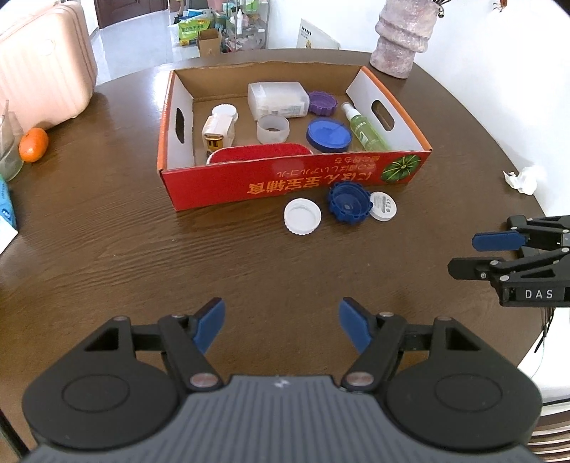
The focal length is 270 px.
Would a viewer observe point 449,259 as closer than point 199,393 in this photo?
No

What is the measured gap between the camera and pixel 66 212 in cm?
27.4

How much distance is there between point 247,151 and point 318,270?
16.3 centimetres

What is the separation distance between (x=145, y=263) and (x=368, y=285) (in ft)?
0.803

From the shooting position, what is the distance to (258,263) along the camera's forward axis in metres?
0.276

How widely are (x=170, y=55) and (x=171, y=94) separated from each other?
2.397 meters

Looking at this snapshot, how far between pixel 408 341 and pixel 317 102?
39.4 cm

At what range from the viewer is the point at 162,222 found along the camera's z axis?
0.285m

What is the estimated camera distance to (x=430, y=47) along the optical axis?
562mm

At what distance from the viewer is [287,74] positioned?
1.260ft

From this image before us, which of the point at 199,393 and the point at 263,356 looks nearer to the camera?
the point at 199,393

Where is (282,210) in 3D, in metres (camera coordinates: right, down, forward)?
(-0.001, -0.032, 0.309)

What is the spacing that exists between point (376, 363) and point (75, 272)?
32.2cm

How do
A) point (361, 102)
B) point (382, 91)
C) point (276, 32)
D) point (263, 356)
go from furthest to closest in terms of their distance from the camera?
point (276, 32) > point (361, 102) > point (382, 91) > point (263, 356)

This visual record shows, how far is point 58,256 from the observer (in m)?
0.245

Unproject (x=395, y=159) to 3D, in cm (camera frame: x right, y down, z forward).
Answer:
(13.7, -9.5, 29.5)

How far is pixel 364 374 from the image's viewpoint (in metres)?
0.062

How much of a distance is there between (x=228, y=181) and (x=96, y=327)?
0.214 meters

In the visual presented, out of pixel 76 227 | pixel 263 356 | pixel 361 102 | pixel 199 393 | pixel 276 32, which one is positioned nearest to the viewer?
pixel 199 393

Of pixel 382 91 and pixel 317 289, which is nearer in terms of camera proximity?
pixel 317 289

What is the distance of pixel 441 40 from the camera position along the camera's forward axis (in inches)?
20.11

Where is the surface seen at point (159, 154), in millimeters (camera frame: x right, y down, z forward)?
(-125, -83, 238)

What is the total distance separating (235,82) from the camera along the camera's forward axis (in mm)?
377
